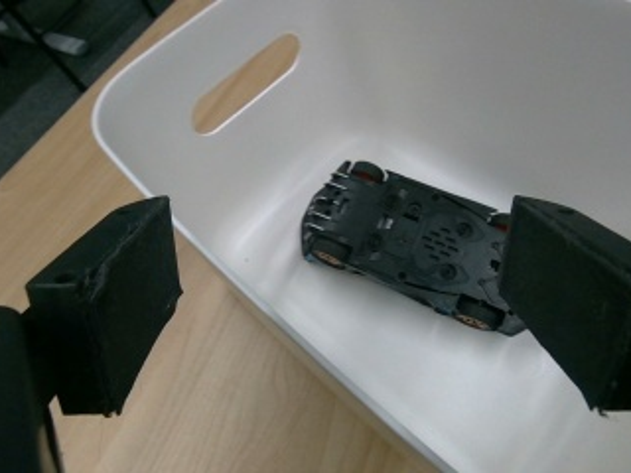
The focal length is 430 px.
Measured from the camera, the spot at (x=509, y=52) is 213 mm away.
The spot at (x=616, y=336) lies at roughly 72 mm from the camera.
Looking through the camera, the spot at (x=208, y=395) is about 261 mm away.
Between the spot at (x=610, y=253) and the spot at (x=505, y=432), the one closer to the camera is the spot at (x=610, y=253).
Comparing the spot at (x=371, y=119) with the spot at (x=608, y=186), the object at greater depth is the spot at (x=371, y=119).
Straight-line distance, the spot at (x=371, y=119) to the spot at (x=208, y=395): 217 mm.
